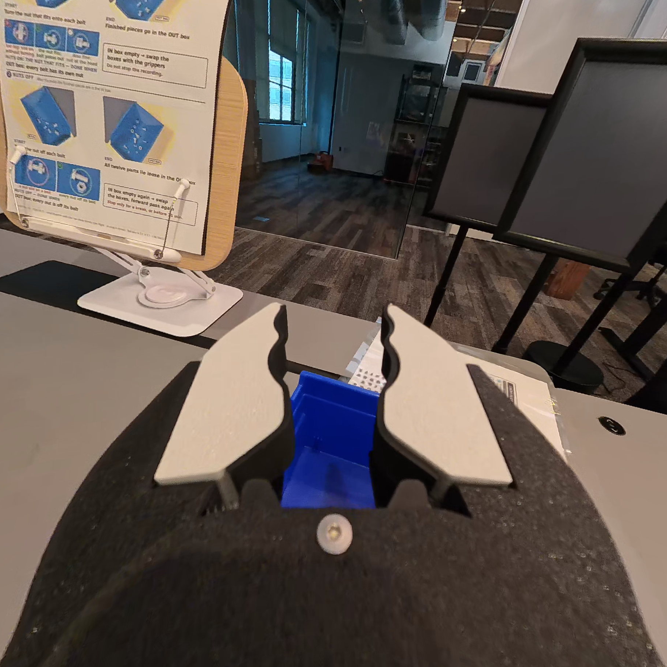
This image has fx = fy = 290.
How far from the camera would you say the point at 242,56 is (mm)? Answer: Approx. 4673 millimetres.
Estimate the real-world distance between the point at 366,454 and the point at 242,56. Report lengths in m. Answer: Approx. 6.495 metres.
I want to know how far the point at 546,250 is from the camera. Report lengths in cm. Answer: Approx. 57.1 centimetres.
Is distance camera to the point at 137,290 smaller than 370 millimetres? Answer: Nope.
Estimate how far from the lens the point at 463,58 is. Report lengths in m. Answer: Approx. 3.786 metres.
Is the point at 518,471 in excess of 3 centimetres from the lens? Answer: Yep.
